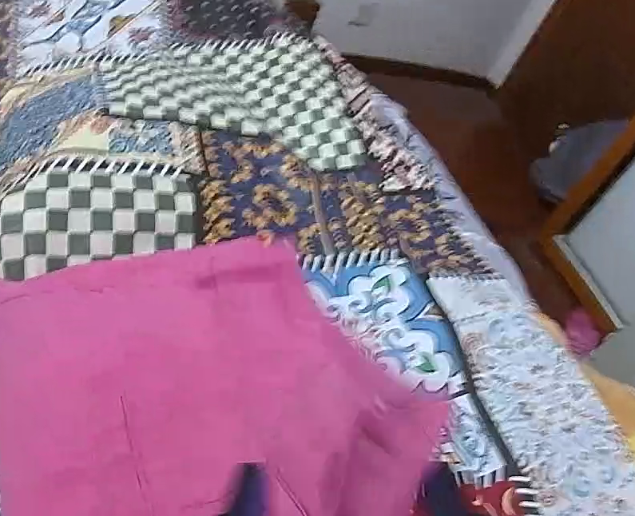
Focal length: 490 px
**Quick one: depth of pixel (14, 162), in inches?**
13.1

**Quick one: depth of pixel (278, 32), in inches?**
21.7

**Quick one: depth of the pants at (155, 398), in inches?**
8.1

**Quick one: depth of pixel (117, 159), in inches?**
12.6

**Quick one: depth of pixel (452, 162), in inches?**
66.5

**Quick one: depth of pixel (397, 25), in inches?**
72.2

